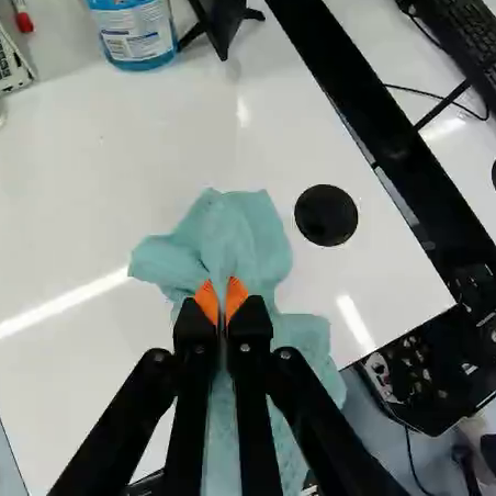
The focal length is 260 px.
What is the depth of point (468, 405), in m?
0.890
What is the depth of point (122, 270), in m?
0.353
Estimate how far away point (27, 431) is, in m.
0.314
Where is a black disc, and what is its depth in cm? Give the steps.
Position in the image: (326, 213)
Edges: (303, 193), (348, 238)
Size in the image = √((348 - 303)² + (238 - 193)²) = 64 px
True size ≈ 8.8 cm
Distance from the camera = focal length × true size / size in the image = 260 × 8.8 / 64 = 35.8 cm
